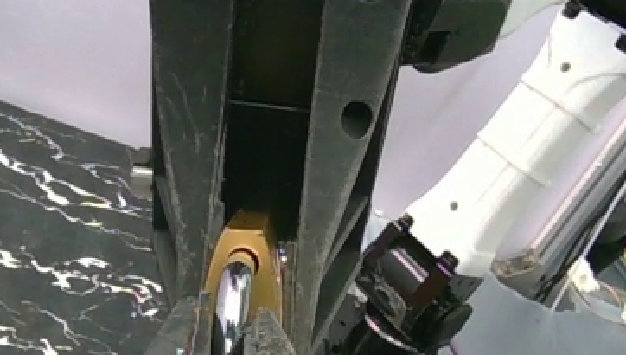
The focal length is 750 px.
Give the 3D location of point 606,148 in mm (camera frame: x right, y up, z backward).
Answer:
(318, 30, -857)

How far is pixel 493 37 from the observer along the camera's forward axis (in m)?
0.34

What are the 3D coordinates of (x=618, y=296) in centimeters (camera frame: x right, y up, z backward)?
(38.8, -15.5, -99.0)

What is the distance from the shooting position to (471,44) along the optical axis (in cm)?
33.4

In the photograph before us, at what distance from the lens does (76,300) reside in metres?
0.57

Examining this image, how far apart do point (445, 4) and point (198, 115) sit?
0.16 m

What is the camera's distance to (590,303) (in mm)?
951

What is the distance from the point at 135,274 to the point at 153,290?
0.070 feet

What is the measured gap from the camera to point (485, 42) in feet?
1.12

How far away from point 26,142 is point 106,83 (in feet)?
0.39

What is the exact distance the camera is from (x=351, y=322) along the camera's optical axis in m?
0.67

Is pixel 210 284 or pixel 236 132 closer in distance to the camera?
pixel 210 284

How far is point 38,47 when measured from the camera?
781 mm

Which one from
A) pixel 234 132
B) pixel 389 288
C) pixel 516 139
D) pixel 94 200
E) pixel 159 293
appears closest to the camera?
pixel 234 132

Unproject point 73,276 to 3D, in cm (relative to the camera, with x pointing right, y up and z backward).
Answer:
(-19.8, -8.1, -59.6)

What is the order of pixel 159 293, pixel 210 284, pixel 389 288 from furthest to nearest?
pixel 159 293, pixel 389 288, pixel 210 284

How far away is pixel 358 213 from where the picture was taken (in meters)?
0.21

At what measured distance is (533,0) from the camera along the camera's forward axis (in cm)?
38.6

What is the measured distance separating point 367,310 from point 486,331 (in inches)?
9.90

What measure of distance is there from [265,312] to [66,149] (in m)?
0.66

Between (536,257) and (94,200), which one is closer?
(94,200)

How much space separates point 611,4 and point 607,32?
18 mm
